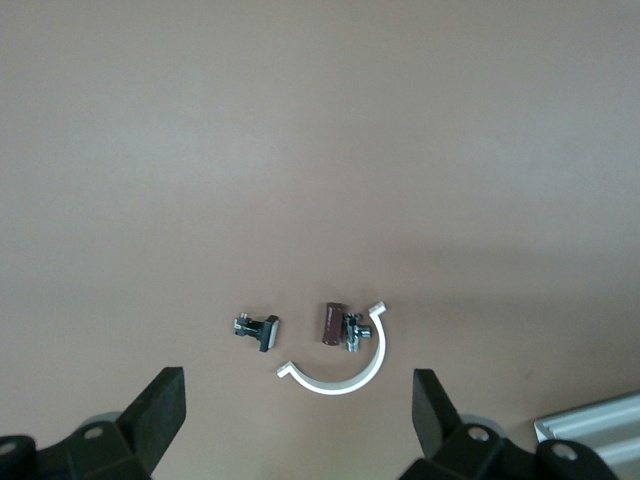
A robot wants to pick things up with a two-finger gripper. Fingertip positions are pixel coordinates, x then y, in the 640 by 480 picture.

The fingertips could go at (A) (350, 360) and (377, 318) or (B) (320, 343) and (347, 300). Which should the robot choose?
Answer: B

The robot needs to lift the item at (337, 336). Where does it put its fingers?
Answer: [[318, 318], [363, 344]]

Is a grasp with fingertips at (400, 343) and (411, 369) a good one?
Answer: No

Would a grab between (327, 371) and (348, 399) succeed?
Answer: Yes

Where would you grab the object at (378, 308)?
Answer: [[347, 367], [360, 393]]

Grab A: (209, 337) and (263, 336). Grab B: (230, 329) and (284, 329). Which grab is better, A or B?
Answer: B

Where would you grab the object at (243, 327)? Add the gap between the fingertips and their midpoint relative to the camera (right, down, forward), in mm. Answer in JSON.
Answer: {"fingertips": [[255, 351], [256, 315]], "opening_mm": 59, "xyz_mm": [-105, 140, 609]}

